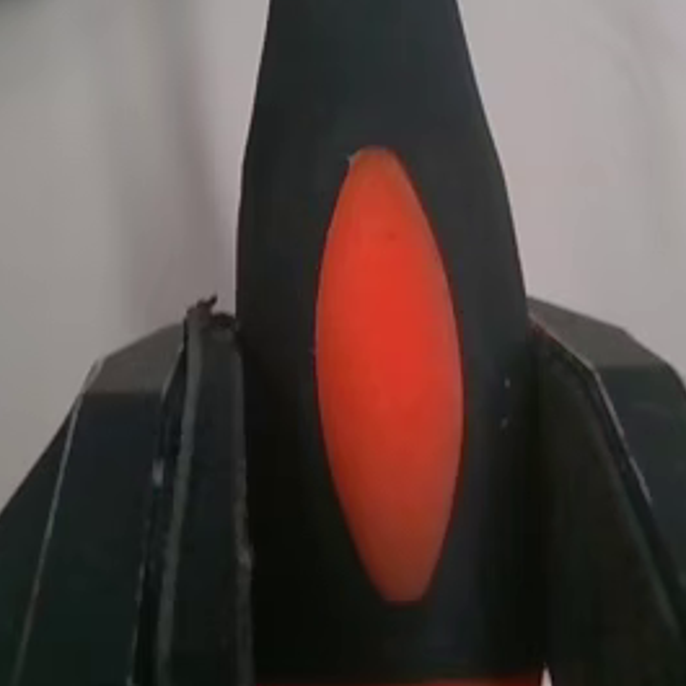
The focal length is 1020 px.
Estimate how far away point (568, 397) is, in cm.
7.5
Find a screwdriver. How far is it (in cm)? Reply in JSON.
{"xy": [397, 596], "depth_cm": 7.4}
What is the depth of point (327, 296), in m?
0.080
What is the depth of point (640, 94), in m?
0.213
